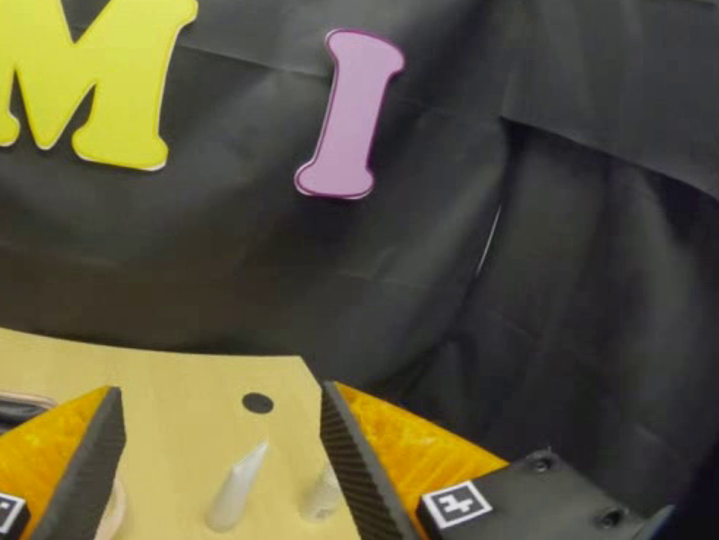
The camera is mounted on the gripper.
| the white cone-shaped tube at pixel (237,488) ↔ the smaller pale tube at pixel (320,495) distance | 13.8 cm. |
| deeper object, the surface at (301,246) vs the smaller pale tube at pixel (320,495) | The surface at (301,246). |
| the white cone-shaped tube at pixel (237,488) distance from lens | 44.0 cm. |
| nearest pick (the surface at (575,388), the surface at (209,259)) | The surface at (209,259). |
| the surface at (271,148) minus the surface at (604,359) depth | -18.7 cm. |
